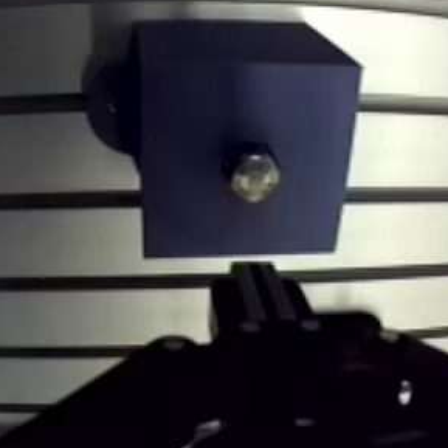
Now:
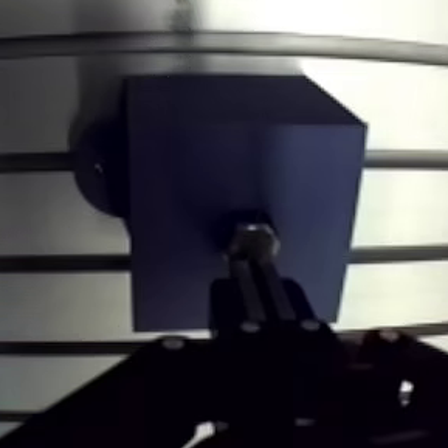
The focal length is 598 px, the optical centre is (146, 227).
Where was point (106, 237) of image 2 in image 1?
[117, 174]
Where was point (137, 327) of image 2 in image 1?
[147, 259]
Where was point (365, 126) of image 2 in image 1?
[360, 68]
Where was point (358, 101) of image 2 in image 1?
[355, 46]
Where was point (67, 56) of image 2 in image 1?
[80, 3]
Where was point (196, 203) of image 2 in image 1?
[202, 138]
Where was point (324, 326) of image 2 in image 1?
on the gripper
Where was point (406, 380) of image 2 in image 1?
on the gripper
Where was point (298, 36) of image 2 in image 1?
out of view
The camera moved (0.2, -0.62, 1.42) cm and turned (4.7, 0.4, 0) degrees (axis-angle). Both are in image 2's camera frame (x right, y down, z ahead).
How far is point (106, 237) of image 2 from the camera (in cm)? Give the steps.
Same point in image 1: (117, 174)
Lens distortion: small
With the camera's turn undone = (117, 174) rotated by (-4.7, -0.4, 0) degrees = (113, 223)
Disparity in y = 223 - 237 = -14 px
Pixels from centre = 223 - 227 = -4 px
Depth = (focal length * move down - pixels from centre * move ahead) / disparity = (598 * (-0.62) - (-4) * 1.42) / (-14) = (-370.76 - (-5.68)) / (-14) = -365.08 / (-14) = 26.1 cm
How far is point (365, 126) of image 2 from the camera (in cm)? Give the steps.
Same point in image 1: (360, 68)
Lens distortion: too large to triangulate
Estimated depth: about 17.4 cm
